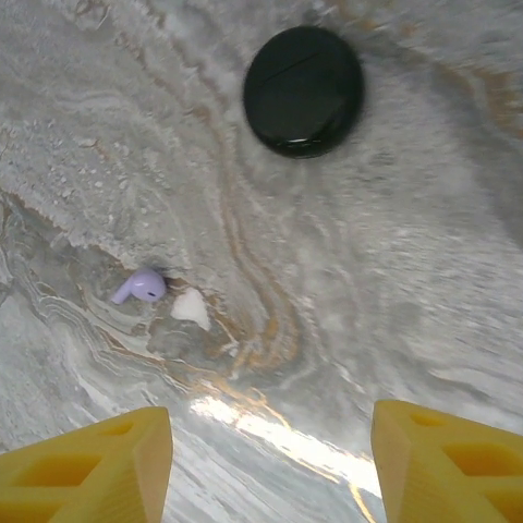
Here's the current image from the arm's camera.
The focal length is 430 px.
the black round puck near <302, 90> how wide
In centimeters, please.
4.7 cm
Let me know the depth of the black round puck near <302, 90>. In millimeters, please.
158 mm
